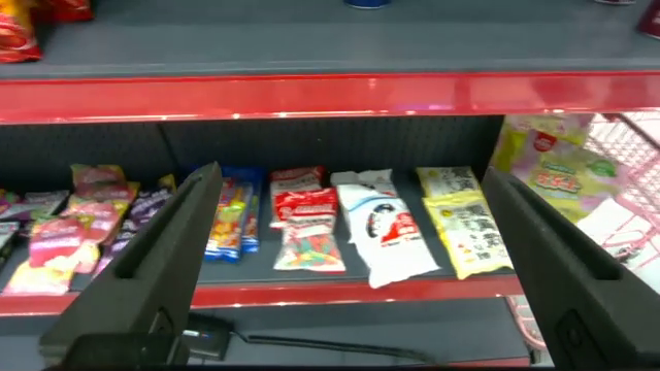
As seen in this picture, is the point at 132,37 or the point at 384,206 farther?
the point at 384,206

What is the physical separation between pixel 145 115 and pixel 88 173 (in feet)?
1.805

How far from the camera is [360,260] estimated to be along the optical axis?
615mm

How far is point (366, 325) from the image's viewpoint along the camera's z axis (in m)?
0.911

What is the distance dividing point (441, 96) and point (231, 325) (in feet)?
2.697

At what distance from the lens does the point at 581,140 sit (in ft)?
2.157

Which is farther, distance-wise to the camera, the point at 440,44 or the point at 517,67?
the point at 440,44

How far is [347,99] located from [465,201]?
476 mm

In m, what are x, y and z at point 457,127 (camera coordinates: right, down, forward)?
(0.275, -0.132, 0.705)

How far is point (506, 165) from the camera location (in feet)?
2.210

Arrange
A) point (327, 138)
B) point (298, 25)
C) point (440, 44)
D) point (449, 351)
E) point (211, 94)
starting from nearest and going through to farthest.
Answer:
point (211, 94) → point (440, 44) → point (298, 25) → point (327, 138) → point (449, 351)

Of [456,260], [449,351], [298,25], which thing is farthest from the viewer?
[449,351]

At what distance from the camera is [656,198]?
1.987 ft

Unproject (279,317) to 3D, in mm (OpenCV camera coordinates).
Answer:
(-124, 346, 919)

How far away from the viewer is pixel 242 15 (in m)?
0.421

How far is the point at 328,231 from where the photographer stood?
2.085ft

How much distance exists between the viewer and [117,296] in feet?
0.237

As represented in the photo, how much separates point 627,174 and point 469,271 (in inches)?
11.73

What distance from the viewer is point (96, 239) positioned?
0.648 metres

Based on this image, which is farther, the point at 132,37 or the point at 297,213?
the point at 297,213

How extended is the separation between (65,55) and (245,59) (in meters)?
0.186

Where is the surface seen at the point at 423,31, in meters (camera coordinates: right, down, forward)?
(0.108, -0.177, 0.375)

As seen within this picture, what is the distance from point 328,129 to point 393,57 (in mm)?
380
